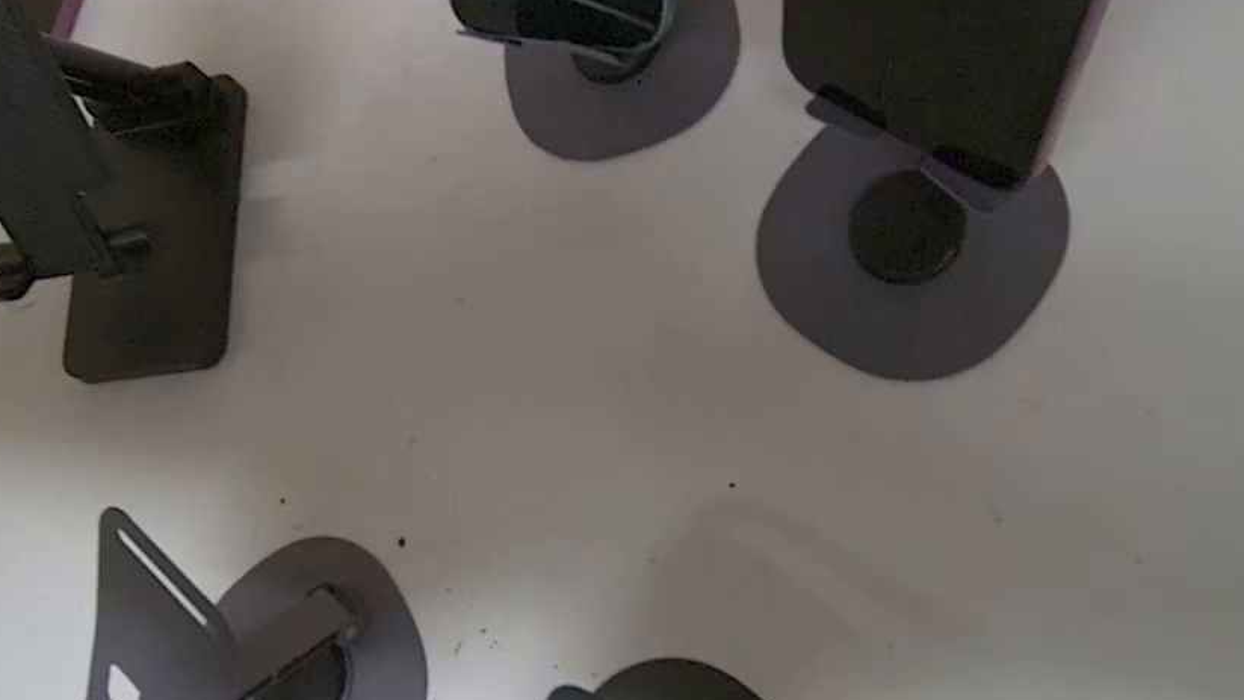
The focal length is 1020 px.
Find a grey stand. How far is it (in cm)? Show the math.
Position in the image: (587, 118)
Endpoints: (525, 134), (734, 1)
Apparent span = sqrt((734 - 525)^2 + (134 - 1)^2) = 248 px
True span: about 8.2 cm
Depth = focal length * true span / apparent span = 1020 * 8.2 / 248 = 33.7 cm
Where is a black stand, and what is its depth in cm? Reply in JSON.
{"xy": [164, 124], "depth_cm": 41.4}
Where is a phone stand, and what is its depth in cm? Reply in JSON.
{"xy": [315, 635], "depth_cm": 31.6}
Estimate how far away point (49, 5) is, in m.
0.46
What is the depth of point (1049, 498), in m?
0.28
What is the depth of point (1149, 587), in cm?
26.2
